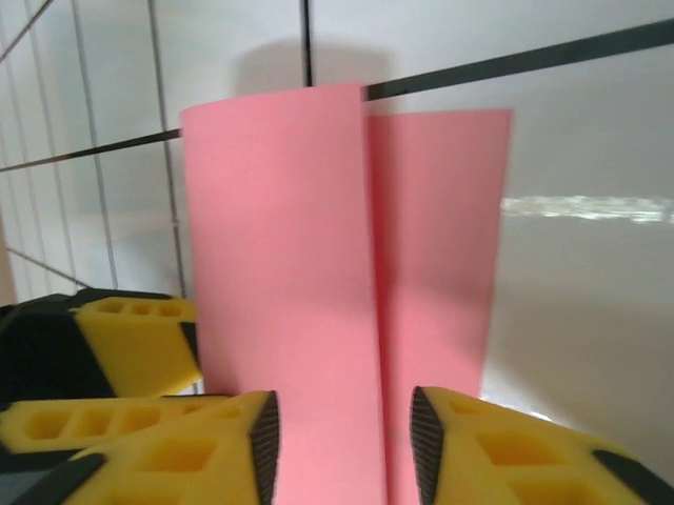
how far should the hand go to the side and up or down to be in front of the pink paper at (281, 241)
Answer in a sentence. The move is 0.7 in to the left and 0.8 in up.
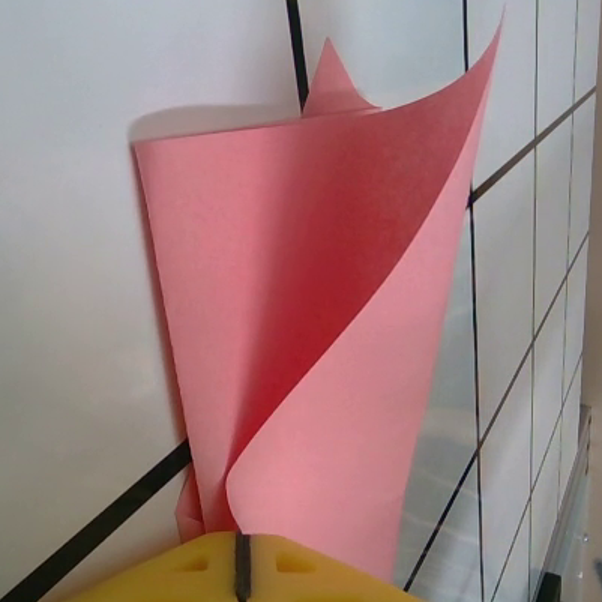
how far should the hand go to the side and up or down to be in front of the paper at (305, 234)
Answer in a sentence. The move is 0.4 in to the right and 1.8 in up.
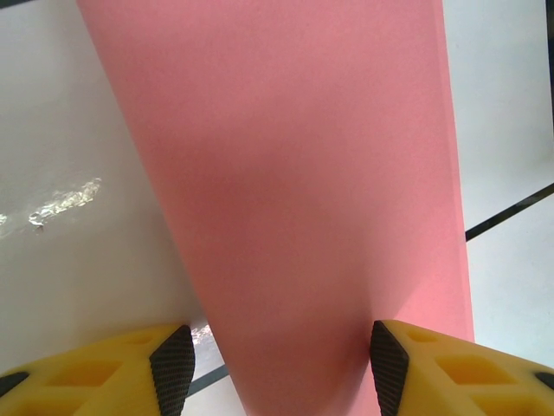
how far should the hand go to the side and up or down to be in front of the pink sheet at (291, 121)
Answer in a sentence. The move is 0.1 in to the right and 2.1 in up.
